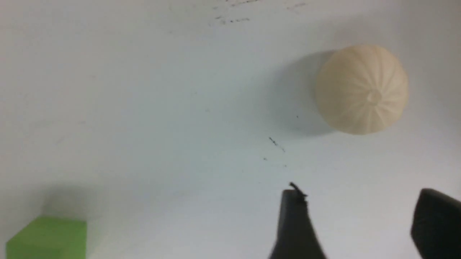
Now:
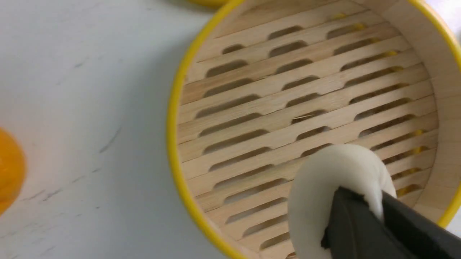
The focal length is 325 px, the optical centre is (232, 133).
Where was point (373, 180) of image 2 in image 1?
moved
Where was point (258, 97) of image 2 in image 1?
out of view
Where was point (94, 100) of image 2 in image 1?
out of view
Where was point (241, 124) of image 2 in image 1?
out of view
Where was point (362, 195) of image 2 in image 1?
on the gripper
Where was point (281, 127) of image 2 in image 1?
out of view
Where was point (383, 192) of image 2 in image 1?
on the gripper
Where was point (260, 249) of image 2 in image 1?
out of view
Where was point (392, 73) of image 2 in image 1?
out of view
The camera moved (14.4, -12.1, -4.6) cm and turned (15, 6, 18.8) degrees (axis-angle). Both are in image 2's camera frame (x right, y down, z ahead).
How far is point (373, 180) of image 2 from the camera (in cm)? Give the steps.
Same point in image 1: it moved, so can't triangulate
Depth by eye ~ 10.4 cm
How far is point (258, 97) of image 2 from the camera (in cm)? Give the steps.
Same point in image 1: out of view, so can't triangulate
Depth by eye ~ 26.0 cm
